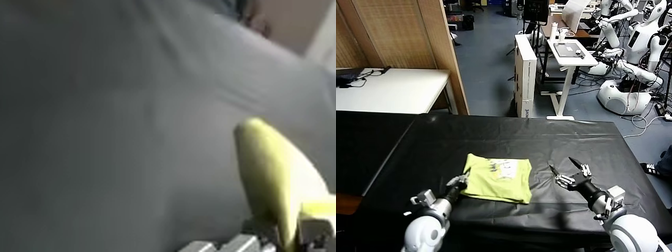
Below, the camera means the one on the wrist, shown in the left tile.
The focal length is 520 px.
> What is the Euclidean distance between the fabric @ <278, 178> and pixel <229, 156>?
My estimate is 9.1 centimetres.
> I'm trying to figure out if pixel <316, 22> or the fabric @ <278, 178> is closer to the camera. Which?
The fabric @ <278, 178> is nearer the lens.
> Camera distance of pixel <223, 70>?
It's 44.4 centimetres away.
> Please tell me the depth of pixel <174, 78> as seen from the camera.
39.4 centimetres or so.
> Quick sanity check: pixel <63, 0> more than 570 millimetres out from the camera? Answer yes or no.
no
